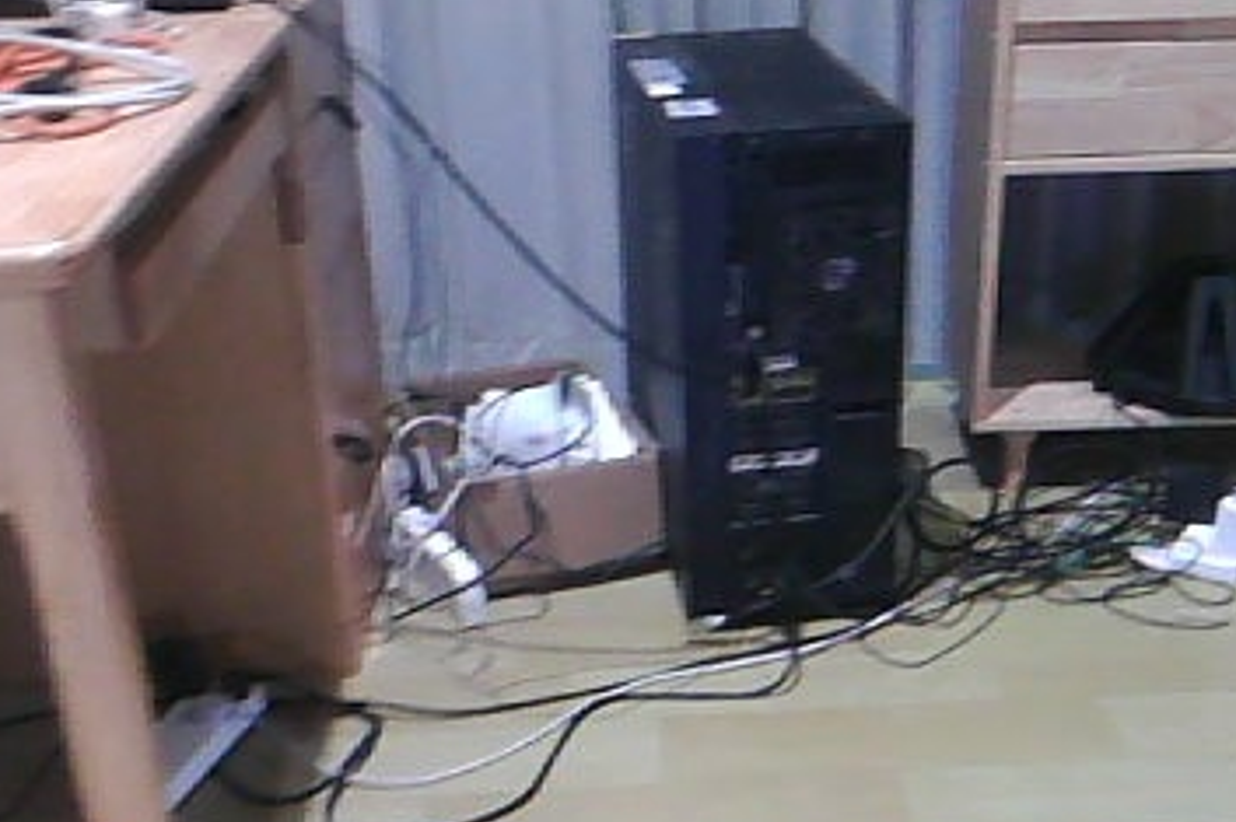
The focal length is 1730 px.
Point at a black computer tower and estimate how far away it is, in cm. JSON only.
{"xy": [765, 159], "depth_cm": 177.1}
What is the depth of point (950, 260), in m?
2.475
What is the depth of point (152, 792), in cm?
116.7
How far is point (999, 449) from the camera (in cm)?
241.2
